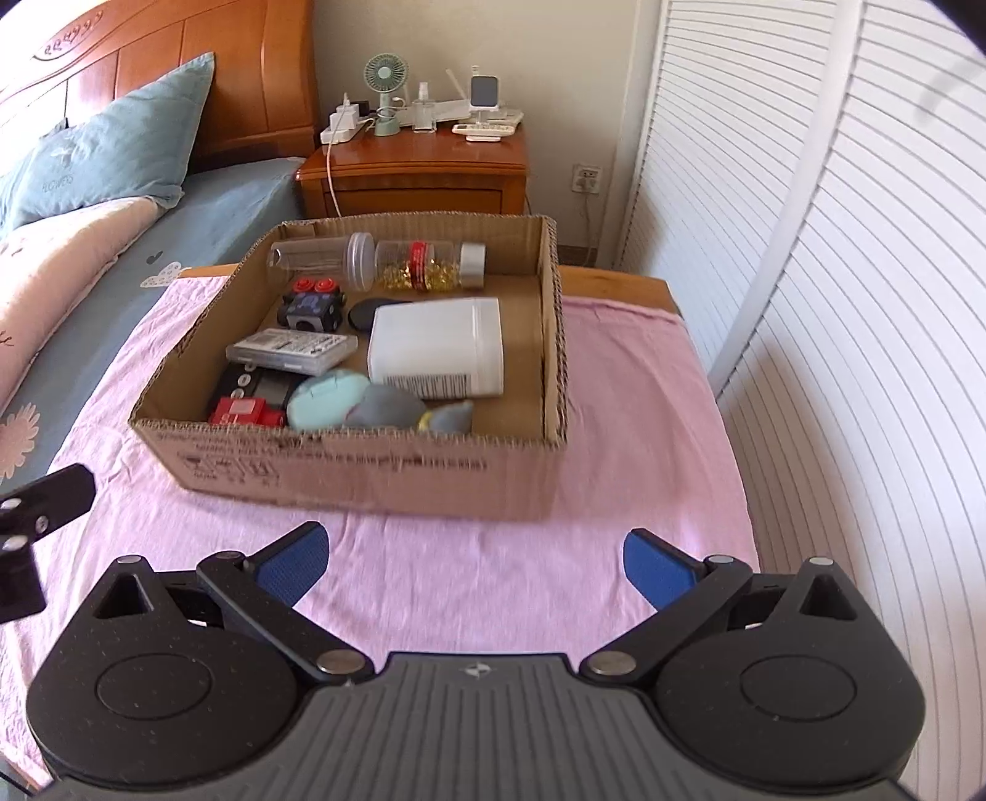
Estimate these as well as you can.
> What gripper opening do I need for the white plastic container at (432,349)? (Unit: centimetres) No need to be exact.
~8 cm.
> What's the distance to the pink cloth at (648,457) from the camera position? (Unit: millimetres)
~297 mm.
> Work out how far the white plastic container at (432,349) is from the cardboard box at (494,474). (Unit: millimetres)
~94 mm.
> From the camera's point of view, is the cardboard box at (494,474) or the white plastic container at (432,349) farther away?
The white plastic container.
